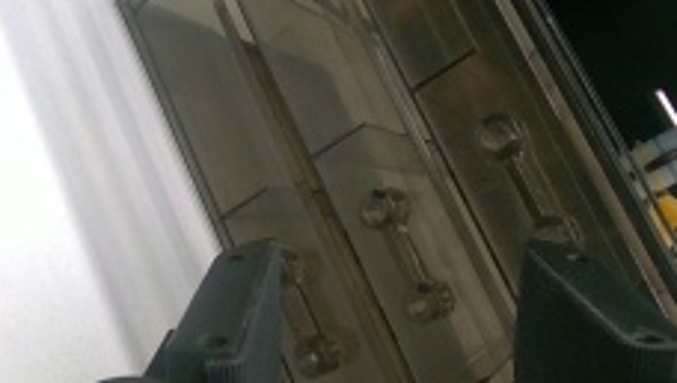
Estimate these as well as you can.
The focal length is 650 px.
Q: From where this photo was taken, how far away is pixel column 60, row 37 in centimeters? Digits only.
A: 17.7
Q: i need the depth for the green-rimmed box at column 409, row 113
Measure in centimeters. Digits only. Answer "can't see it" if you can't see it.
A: can't see it
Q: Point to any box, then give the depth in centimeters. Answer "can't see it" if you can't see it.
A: column 354, row 87, 16.9 centimetres
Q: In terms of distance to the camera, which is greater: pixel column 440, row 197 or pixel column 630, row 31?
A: pixel column 630, row 31
